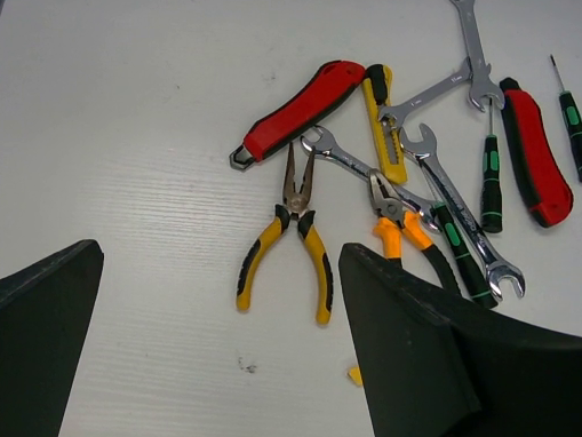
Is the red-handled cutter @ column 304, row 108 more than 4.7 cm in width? nope
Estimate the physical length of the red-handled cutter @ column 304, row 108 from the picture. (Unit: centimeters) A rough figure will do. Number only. 14
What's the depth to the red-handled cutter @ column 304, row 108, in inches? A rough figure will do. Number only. 16
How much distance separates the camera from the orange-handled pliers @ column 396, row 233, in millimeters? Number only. 391
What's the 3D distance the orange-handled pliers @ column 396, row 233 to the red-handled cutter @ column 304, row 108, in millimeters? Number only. 140
